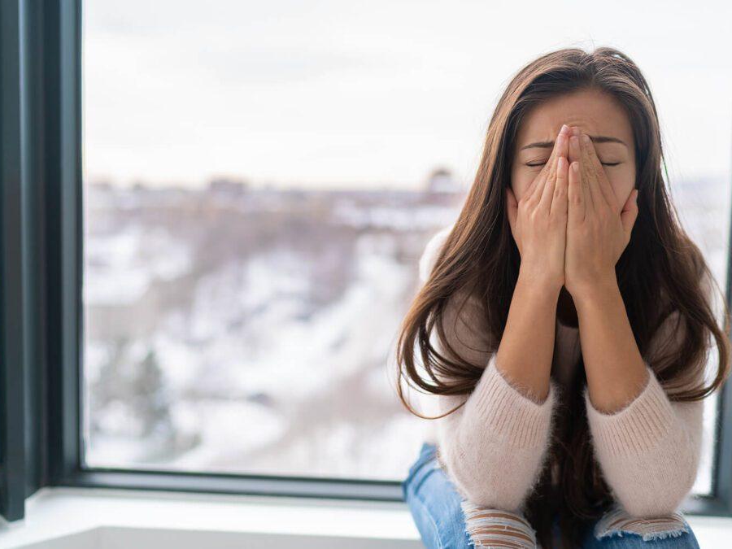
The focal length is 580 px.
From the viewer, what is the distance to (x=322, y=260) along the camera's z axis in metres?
1.38

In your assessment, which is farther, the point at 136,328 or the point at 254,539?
the point at 136,328

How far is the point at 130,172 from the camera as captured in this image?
1355 millimetres

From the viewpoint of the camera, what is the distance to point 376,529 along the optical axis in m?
1.19

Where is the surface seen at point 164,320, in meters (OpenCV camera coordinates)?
(-0.48, 0.11, 1.41)

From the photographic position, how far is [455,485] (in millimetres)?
945

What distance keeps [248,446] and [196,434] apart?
0.43ft

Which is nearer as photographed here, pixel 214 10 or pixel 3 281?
pixel 3 281

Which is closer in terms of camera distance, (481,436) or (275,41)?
(481,436)

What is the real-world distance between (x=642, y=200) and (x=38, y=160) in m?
1.16

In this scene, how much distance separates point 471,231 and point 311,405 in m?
0.71

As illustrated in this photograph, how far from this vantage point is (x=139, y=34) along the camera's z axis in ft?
4.29

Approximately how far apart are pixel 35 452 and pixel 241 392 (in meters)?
0.45

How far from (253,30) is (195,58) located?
144 millimetres

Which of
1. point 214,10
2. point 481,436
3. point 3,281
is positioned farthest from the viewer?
point 214,10

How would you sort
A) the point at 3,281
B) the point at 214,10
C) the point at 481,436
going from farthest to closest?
the point at 214,10, the point at 3,281, the point at 481,436

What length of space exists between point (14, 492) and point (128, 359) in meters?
0.37

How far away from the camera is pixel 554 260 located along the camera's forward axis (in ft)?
2.78

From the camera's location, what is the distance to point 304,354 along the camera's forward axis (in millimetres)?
1416

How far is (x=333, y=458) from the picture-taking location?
142 cm

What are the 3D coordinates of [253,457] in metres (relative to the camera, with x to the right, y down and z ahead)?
(-0.27, 0.45, 1.44)

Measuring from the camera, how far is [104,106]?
1.32 m

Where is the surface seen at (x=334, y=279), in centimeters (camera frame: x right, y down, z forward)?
(-7, 1, 139)
